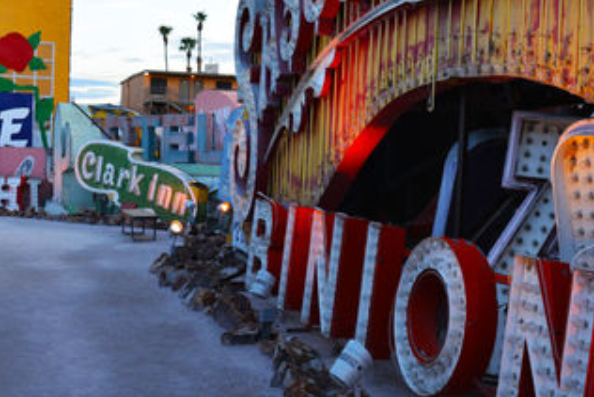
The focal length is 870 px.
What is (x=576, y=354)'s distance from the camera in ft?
20.6

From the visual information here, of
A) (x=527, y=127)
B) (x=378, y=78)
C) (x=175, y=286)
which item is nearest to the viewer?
(x=527, y=127)

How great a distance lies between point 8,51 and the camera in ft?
140

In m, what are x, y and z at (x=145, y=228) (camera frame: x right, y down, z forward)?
(-4.79, 0.95, 27.60)

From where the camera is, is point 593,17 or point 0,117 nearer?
point 593,17

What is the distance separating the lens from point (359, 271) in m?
10.9

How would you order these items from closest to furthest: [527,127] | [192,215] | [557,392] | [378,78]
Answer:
[557,392], [527,127], [378,78], [192,215]

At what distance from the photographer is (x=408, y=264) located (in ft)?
29.3

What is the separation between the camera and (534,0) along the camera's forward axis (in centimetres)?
748

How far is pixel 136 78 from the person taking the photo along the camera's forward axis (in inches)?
2612

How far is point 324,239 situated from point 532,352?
4.85 metres

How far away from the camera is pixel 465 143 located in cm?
1037

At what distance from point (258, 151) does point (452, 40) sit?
7.34 metres

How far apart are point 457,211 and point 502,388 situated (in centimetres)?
369

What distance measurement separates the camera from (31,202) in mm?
33603

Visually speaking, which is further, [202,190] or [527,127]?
[202,190]

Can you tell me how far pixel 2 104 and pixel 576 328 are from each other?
35.5 meters

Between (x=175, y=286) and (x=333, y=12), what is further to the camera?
(x=175, y=286)

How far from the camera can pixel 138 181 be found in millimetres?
26569

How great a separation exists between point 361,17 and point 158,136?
87.6 ft

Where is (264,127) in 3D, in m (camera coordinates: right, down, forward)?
(-0.59, -1.29, 15.60)

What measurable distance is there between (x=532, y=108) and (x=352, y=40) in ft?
8.47

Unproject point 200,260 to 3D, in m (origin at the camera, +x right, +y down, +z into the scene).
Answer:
(-1.94, 1.24, 17.46)
